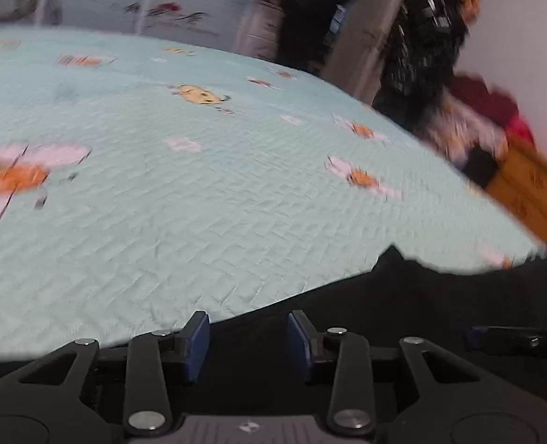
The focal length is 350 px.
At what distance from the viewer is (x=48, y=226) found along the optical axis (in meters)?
0.237

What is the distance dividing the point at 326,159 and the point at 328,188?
0.396 feet

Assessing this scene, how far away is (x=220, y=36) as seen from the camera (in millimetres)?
2077

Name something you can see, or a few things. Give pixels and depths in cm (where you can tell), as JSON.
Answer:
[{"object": "mint bee-print bed cover", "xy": [160, 196], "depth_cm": 32.4}, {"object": "wooden cabinet", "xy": [544, 193], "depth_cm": 115.0}, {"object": "black garment", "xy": [433, 305]}]

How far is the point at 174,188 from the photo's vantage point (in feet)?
1.134

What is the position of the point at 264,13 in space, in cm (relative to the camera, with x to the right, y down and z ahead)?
(-4.0, -141.7, 207.7)

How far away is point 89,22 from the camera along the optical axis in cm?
167.6

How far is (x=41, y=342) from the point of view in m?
0.159

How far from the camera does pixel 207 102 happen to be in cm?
65.3

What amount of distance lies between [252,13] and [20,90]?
199.9 centimetres

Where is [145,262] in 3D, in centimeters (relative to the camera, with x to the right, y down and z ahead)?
(-9.4, 2.9, 24.5)

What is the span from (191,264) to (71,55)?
31.78 inches

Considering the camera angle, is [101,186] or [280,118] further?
[280,118]

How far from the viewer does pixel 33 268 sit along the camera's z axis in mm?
199

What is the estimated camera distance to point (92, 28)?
5.605 feet

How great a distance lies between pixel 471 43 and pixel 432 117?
1014 mm

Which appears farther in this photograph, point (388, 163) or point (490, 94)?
point (490, 94)

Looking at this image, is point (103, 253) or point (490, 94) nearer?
point (103, 253)
